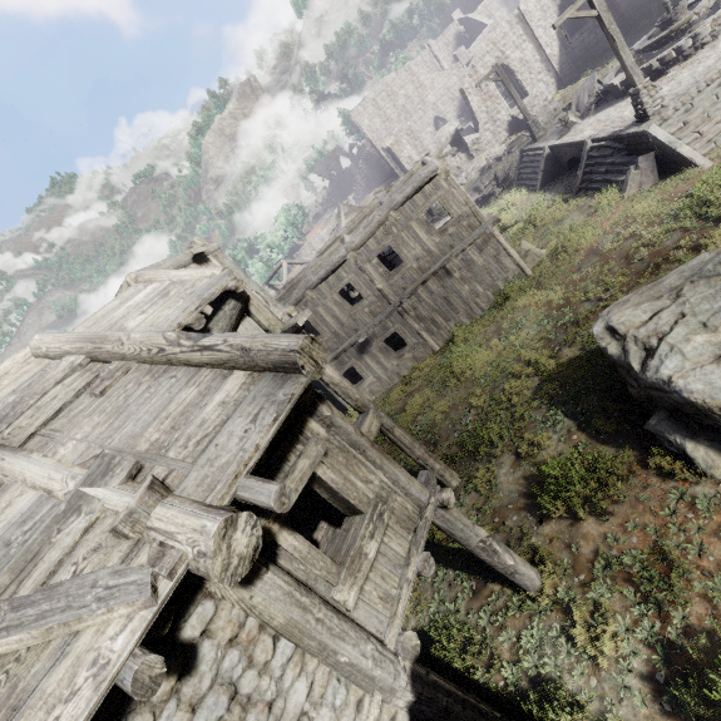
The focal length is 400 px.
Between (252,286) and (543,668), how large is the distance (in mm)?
10332

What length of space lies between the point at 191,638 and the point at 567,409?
8.85m

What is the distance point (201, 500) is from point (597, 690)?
614cm

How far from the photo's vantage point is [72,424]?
551 centimetres

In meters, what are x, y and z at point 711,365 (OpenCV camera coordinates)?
(5.43, 0.07, 6.11)

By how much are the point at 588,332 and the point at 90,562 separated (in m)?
11.6

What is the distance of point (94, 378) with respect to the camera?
20.3 feet

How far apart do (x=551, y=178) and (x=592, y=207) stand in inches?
266

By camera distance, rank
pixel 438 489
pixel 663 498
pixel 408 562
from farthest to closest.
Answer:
pixel 663 498, pixel 438 489, pixel 408 562

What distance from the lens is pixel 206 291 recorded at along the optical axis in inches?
297

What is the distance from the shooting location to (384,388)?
17.5 meters

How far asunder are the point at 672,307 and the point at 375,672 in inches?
288

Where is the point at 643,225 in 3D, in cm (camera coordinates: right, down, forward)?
(897, -429, 1245)

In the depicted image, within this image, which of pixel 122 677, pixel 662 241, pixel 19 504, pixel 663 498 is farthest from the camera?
pixel 662 241

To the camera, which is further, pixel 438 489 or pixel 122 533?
pixel 438 489

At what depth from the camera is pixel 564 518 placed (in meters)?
7.72

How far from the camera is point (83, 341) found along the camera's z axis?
6662 mm

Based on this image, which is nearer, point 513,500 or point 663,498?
point 663,498

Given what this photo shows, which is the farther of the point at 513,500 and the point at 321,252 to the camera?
the point at 321,252

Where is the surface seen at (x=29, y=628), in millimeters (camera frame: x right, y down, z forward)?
(-2523, 2045, 3150)

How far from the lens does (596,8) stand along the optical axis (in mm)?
12753

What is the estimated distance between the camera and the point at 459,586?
8323 mm

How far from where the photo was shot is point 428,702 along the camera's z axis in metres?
4.68
